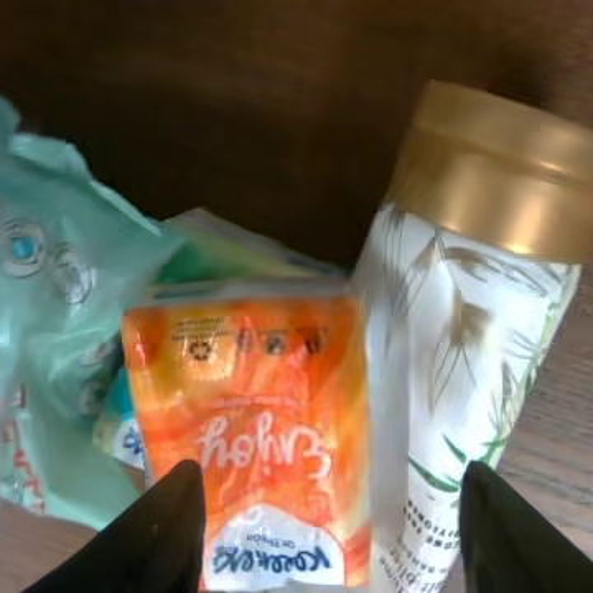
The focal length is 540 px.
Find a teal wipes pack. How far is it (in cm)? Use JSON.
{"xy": [38, 252], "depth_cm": 12.3}
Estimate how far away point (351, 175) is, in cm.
15.5
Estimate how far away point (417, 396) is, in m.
0.121
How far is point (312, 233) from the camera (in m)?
0.161
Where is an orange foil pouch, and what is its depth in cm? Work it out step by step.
Location: (242, 348)
Edges: (143, 441), (367, 430)
Size in the image = sqrt((367 - 143)^2 + (441 - 430)^2) = 224 px
Physical size: about 5.0 cm
Distance = focal length * physical size / size in the image = 540 * 5.0 / 224 = 12.1 cm
